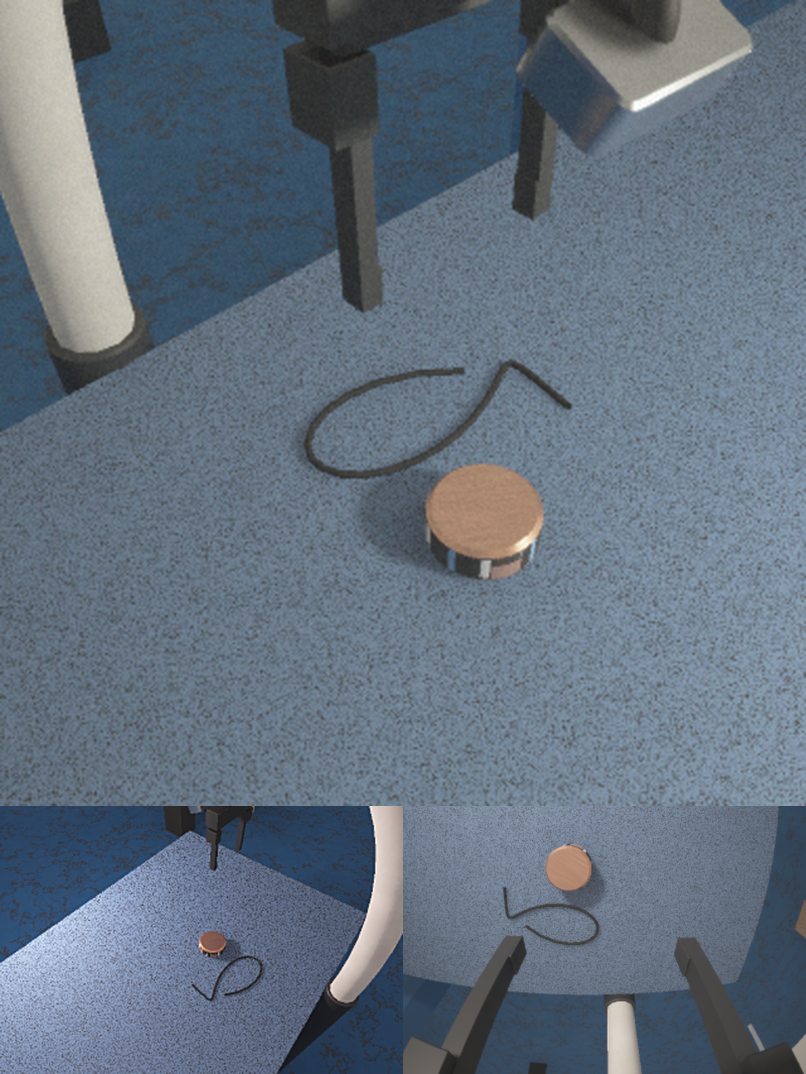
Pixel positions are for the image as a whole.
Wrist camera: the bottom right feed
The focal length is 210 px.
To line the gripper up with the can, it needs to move 6.2cm to the left.
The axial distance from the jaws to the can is 26.1cm.
